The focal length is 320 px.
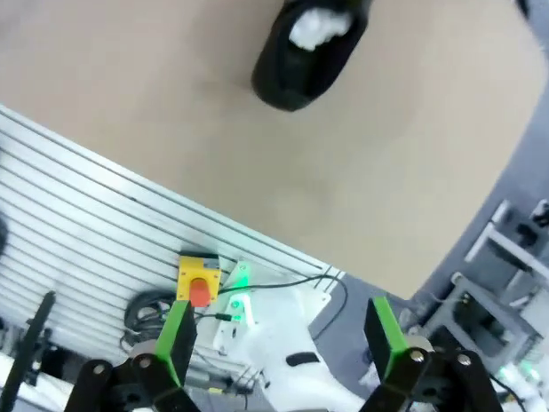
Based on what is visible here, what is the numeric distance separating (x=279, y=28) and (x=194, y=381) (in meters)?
0.74

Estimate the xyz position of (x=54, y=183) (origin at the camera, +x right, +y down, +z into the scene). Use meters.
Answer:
(-0.377, -0.041, 0.464)

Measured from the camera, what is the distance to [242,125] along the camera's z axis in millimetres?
378

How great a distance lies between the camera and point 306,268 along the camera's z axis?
65.8 centimetres

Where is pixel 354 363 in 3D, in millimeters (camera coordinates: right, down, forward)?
(577, 1129, 2081)

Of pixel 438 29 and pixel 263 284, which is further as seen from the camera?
pixel 263 284

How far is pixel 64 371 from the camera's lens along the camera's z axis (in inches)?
22.87

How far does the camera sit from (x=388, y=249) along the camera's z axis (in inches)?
20.25

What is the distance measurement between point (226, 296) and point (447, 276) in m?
1.89

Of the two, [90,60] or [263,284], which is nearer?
[90,60]

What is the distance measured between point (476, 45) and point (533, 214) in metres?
2.37

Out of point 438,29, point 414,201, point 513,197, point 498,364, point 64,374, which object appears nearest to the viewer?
point 438,29

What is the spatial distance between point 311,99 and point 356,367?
90.35 inches

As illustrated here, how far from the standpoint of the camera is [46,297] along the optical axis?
0.45m

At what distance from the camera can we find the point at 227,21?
0.33m

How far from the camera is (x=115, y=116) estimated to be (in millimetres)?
335

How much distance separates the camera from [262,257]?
2.033ft

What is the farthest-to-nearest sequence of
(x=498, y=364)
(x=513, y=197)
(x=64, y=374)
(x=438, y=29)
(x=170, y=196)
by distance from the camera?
(x=513, y=197) → (x=498, y=364) → (x=64, y=374) → (x=170, y=196) → (x=438, y=29)

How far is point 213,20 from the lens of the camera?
0.32 meters

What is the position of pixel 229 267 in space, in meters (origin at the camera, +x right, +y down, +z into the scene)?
(-0.086, 0.118, 0.607)

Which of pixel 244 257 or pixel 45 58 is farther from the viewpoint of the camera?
pixel 244 257

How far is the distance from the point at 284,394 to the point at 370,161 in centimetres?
36.6

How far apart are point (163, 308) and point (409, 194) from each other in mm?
494
